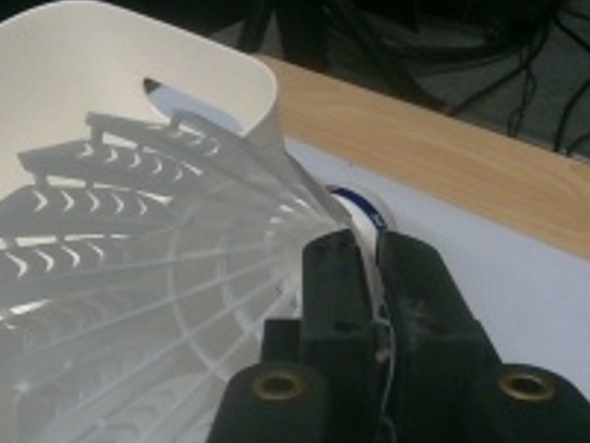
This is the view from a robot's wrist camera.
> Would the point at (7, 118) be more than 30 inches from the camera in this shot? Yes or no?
no
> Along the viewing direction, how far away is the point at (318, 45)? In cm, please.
158.5 centimeters
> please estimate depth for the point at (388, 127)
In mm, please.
493 millimeters
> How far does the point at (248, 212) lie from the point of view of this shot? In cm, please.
16.5 centimeters
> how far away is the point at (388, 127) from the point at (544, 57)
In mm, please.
1217 millimeters
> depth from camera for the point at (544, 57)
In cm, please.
154.1 centimeters
